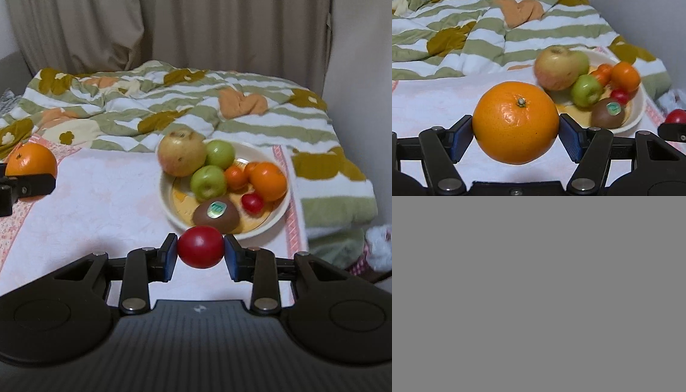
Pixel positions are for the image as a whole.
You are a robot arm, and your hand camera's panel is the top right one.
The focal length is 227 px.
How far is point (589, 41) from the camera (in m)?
0.864
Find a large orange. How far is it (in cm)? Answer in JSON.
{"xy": [516, 122], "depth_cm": 12.8}
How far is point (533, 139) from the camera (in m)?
0.128
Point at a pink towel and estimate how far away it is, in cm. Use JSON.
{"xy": [420, 105], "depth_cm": 35.5}
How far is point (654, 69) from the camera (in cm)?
61.8
